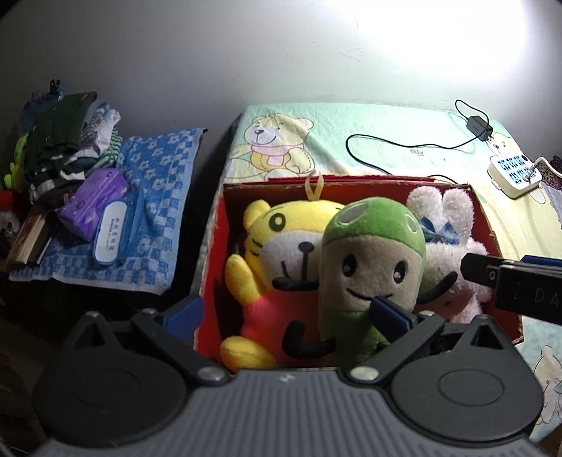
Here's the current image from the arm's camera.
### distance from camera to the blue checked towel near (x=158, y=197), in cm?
Around 47.1 cm.

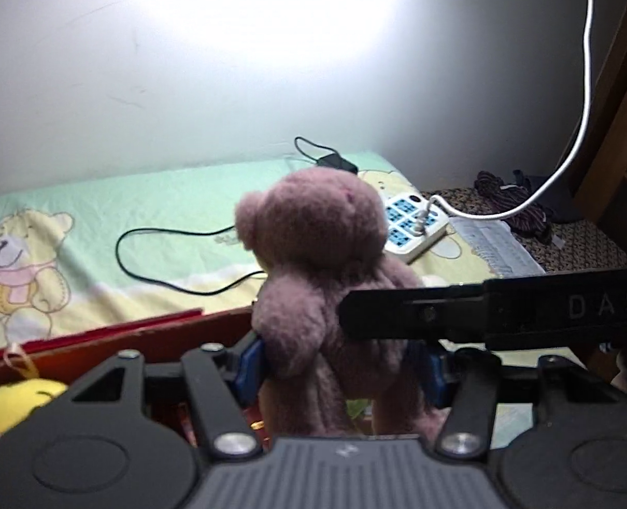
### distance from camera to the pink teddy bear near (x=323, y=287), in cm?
Around 14.7 cm.

